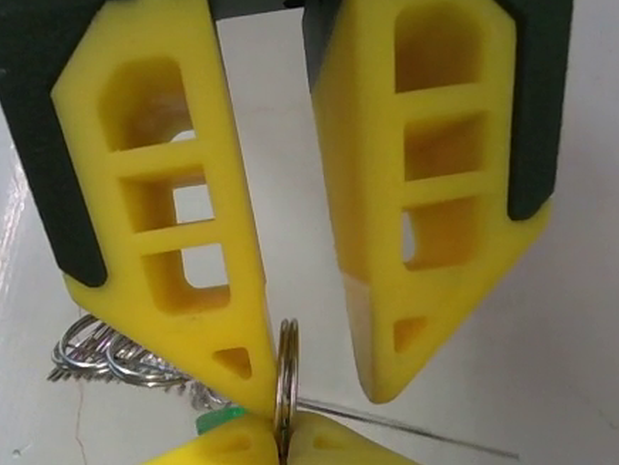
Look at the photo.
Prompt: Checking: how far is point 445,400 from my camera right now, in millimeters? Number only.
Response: 282

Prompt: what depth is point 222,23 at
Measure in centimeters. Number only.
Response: 30.6

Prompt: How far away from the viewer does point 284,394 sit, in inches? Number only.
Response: 3.3

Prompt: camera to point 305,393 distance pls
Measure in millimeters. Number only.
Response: 268

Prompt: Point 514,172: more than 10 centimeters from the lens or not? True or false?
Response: False

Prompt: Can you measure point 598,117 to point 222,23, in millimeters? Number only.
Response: 227

